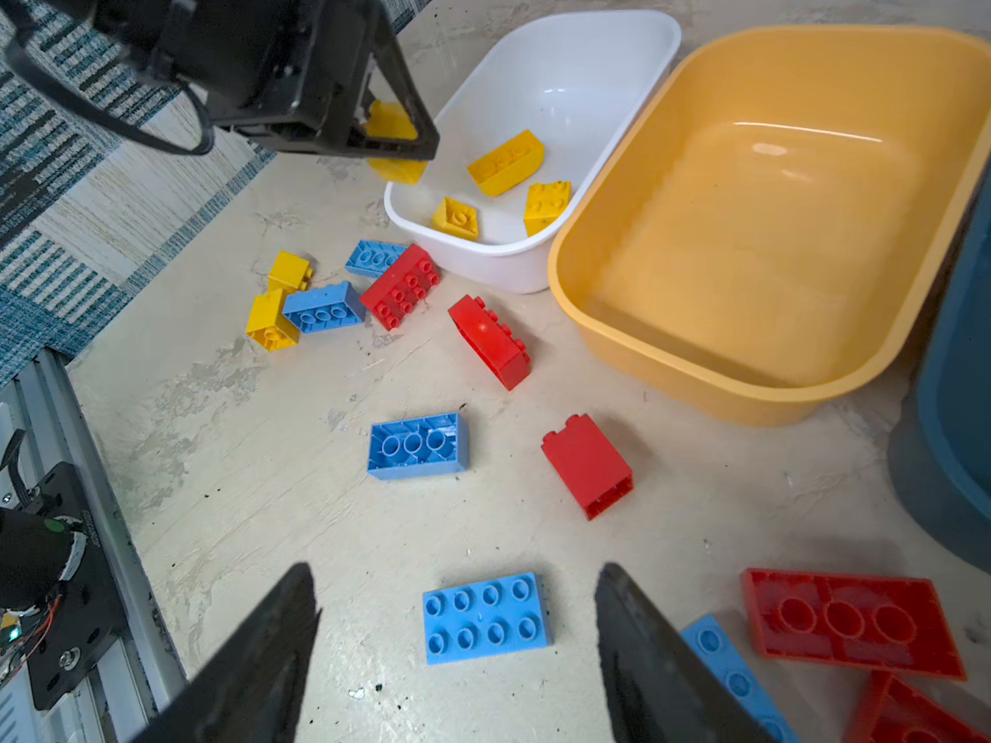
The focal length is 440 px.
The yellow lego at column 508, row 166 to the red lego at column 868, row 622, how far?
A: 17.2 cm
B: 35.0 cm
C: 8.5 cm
B
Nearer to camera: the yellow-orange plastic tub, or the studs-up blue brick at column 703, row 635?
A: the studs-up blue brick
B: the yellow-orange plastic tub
A
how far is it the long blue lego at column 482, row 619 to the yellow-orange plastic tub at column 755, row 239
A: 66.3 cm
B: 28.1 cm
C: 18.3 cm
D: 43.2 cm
B
